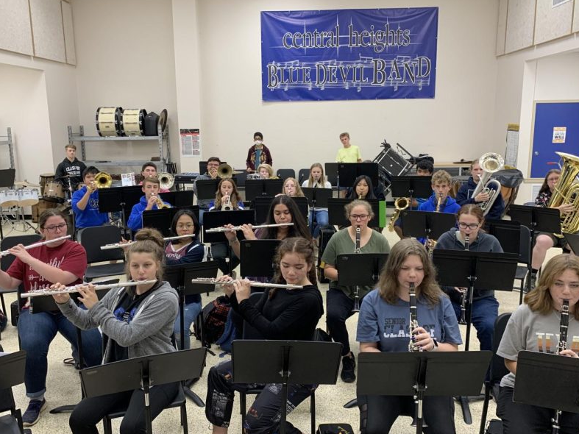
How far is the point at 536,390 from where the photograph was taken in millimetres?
2417

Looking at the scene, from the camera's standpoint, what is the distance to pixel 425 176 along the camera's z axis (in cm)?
761

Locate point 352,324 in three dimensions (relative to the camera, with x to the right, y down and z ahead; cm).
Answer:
(71, 120, 559)

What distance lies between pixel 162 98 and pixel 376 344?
10.0 meters

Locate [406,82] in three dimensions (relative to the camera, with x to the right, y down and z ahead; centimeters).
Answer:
(269, -309, 1152)

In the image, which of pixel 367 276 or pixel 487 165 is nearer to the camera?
pixel 367 276

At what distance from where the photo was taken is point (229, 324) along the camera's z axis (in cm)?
451

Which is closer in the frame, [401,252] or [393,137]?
[401,252]

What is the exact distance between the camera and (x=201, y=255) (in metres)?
4.67

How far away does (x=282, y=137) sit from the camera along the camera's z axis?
11836mm

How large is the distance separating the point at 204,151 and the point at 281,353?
31.2ft

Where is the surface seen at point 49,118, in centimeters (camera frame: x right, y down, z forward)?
(-507, -209, 1048)

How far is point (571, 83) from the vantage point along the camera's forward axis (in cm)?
999

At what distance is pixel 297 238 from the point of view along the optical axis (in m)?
3.36

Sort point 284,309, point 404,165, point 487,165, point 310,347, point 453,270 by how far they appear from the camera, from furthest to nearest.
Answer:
point 404,165 → point 487,165 → point 453,270 → point 284,309 → point 310,347

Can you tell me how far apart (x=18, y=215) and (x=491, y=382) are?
10541mm

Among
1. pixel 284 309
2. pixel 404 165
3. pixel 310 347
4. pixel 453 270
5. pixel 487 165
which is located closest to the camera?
pixel 310 347

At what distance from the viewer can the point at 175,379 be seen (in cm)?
266

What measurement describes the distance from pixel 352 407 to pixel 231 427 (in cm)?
94

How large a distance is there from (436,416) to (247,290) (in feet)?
4.31

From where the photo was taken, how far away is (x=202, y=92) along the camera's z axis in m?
11.6

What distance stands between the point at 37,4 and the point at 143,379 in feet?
32.9

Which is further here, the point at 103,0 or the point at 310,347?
the point at 103,0
